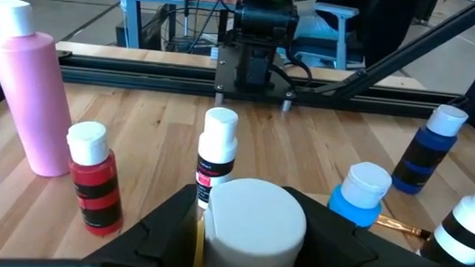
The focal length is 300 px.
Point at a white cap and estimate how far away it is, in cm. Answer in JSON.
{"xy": [12, 10], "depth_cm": 22.5}
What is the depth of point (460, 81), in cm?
296.8
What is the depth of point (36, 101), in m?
0.257
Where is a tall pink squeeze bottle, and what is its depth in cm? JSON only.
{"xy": [22, 47], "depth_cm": 23.2}
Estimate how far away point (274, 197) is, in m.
0.081
